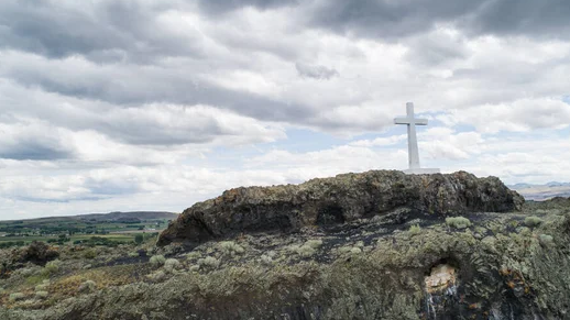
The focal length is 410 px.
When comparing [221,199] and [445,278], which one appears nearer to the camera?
[445,278]

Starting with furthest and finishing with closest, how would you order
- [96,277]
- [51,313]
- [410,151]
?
[410,151], [96,277], [51,313]

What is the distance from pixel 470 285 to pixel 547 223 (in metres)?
6.33

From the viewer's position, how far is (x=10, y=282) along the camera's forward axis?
18248mm

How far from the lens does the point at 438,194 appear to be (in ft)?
74.8

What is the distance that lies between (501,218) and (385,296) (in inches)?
363

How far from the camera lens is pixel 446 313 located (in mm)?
14839

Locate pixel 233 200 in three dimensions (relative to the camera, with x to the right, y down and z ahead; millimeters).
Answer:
(-2719, 2178, 22161)

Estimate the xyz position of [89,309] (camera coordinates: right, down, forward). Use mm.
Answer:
(-6794, 5214, 14624)

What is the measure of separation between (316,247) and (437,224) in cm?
608

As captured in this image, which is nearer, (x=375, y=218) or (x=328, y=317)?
(x=328, y=317)

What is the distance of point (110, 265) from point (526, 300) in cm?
1750

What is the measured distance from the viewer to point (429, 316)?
14835 millimetres

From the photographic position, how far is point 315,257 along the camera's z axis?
1745 centimetres

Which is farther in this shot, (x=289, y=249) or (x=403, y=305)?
(x=289, y=249)

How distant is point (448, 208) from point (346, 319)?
409 inches

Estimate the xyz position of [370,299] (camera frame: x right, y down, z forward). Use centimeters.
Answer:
(319, 522, 1551)

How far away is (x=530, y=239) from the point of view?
16969mm

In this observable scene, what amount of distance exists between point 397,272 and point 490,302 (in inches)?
131

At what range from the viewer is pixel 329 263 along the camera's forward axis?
55.0ft

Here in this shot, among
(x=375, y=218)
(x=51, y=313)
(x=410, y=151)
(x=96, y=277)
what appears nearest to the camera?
(x=51, y=313)

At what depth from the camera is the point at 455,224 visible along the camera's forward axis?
63.2 ft

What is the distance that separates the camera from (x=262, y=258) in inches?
686
